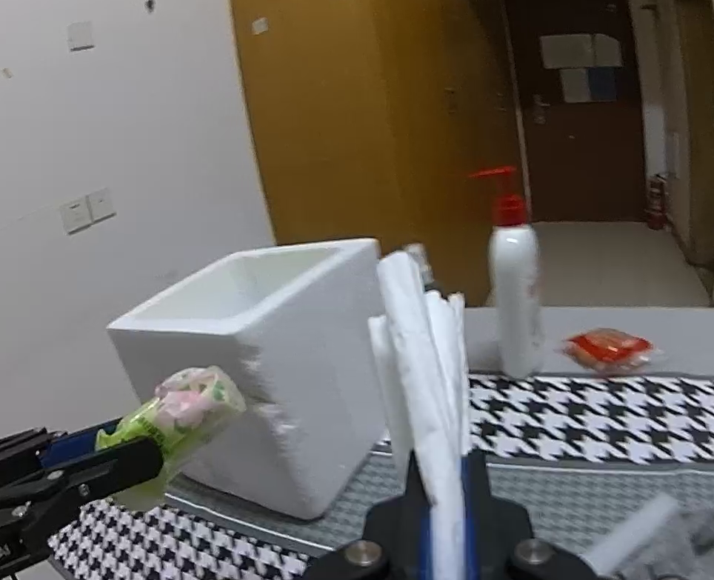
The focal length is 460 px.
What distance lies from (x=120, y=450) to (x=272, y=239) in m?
1.711

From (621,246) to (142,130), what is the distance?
9.852 feet

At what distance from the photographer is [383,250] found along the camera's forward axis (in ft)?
5.341

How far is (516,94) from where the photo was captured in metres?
3.421

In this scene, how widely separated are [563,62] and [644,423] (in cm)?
372.2

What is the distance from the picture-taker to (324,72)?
1.461 meters

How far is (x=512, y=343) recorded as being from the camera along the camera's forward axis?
0.402m

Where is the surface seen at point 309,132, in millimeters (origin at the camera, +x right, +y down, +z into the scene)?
(-186, -568, 1579)

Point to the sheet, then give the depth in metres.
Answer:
[426, 377], 0.108 metres

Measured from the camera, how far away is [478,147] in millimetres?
2363

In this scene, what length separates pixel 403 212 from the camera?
1.537m

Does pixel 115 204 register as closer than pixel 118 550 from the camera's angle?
No

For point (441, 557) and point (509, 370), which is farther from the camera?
point (509, 370)

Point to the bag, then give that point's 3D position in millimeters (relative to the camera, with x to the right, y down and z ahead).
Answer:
(193,403), at (-71, 45, 180)

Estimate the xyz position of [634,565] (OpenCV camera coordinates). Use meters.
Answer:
(0.154, 0.157, 0.188)

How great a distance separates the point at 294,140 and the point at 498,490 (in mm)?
1539

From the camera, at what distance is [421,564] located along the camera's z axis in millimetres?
71

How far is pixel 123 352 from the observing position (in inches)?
13.46

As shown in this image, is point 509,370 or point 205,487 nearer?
point 205,487
